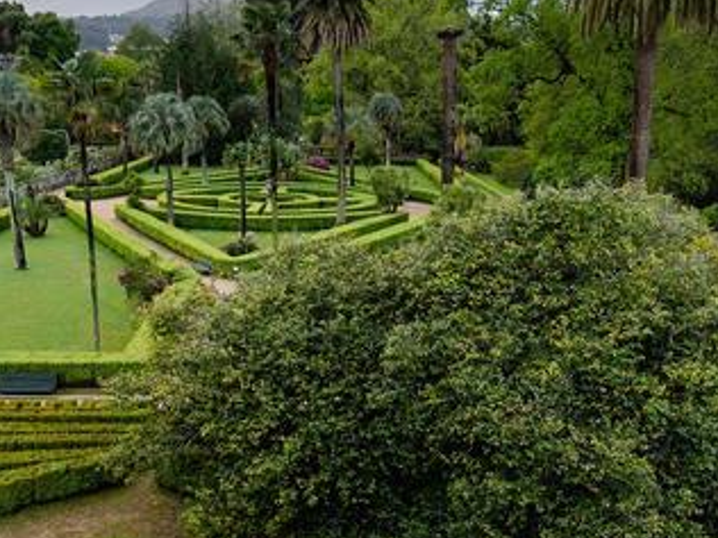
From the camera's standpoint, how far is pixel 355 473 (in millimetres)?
10833

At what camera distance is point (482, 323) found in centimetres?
1077

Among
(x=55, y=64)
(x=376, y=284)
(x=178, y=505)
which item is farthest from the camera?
(x=55, y=64)

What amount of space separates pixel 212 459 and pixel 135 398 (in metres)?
2.73

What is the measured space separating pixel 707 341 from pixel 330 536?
5357 mm

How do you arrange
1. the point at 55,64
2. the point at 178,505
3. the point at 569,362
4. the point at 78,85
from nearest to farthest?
the point at 569,362, the point at 178,505, the point at 78,85, the point at 55,64

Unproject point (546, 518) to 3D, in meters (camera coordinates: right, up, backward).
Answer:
(2.01, -2.71, -9.11)

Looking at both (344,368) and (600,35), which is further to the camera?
(600,35)

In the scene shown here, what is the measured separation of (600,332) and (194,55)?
209 ft

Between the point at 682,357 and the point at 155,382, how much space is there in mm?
7842

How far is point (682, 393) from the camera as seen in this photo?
10.1 metres

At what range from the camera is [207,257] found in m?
32.9

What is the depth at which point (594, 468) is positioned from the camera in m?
8.98

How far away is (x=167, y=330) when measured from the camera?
18.0 meters

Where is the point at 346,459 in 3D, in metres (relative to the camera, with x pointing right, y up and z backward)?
(-0.17, -2.48, -10.90)

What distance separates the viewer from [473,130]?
64407mm

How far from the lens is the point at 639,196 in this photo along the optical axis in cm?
1357

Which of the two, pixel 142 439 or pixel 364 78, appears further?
pixel 364 78

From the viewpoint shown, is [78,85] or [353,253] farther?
[78,85]

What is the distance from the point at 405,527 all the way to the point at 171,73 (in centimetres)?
6289

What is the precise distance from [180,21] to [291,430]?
68.1 metres

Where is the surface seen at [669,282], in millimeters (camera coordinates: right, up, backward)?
(3964, -202, -11074)

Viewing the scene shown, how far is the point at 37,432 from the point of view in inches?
646
